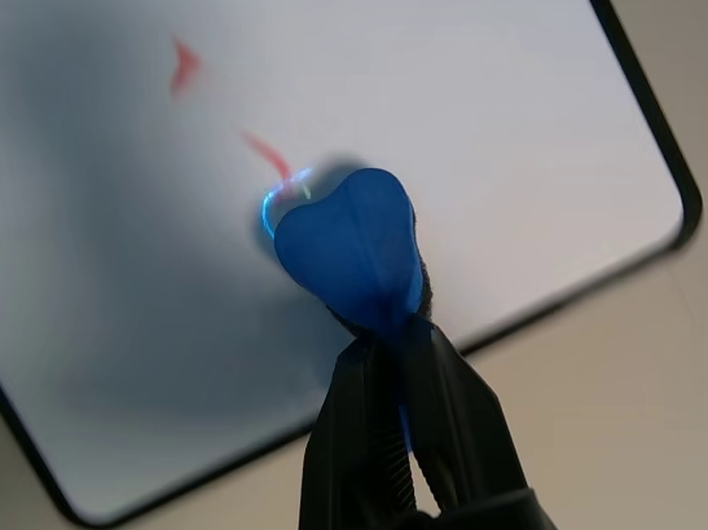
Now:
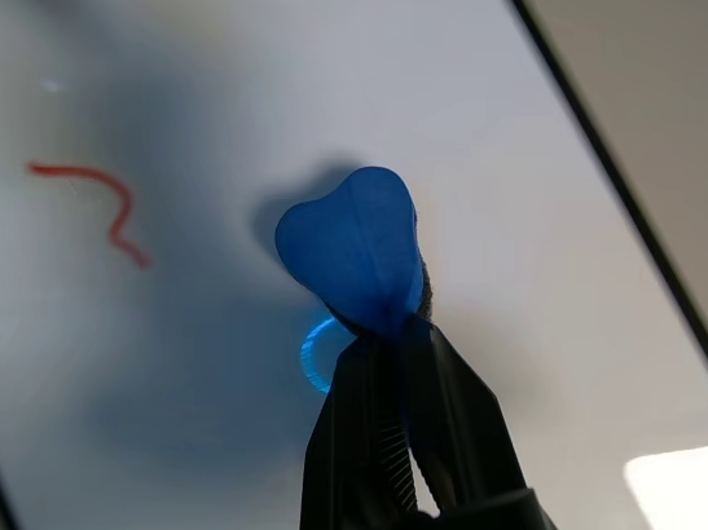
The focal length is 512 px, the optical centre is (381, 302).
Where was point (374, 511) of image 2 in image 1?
on the gripper
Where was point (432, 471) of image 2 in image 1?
on the gripper
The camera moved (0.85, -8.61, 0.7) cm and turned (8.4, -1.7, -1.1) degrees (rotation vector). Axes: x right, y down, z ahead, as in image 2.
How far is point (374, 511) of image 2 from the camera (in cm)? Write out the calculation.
Match in image 1: it moves with the camera, so can't triangulate
Depth ~ 8.6 cm
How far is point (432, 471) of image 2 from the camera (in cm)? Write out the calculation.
Match in image 1: it moves with the camera, so can't triangulate
Depth ~ 8.7 cm
